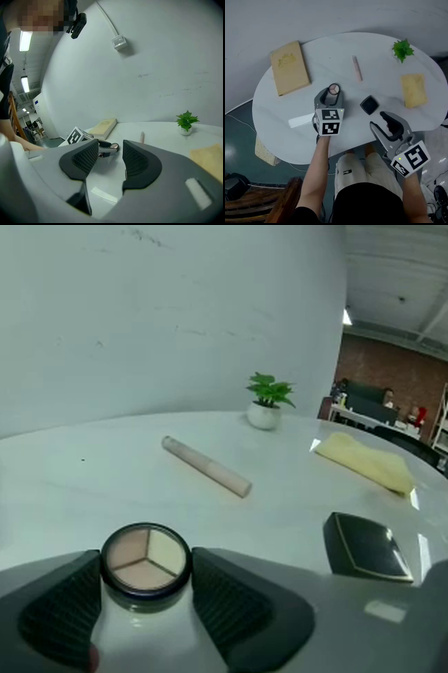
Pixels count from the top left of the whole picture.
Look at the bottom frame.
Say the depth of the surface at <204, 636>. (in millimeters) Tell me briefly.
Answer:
Looking through the camera, the surface at <204, 636> is about 84 millimeters away.
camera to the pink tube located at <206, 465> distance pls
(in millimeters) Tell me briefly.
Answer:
The pink tube located at <206, 465> lies at roughly 222 millimeters from the camera.
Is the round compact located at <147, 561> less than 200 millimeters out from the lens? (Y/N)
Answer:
Y
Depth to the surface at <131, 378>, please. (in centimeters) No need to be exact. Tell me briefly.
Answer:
Relative to the camera, the surface at <131, 378> sits at a depth of 33 centimeters.
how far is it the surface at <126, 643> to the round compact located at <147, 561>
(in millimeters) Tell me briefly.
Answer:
Straight-line distance, the surface at <126, 643> to the round compact located at <147, 561>: 42 millimeters.
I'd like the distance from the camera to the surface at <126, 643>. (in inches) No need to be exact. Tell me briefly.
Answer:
The camera is separated from the surface at <126, 643> by 3 inches.
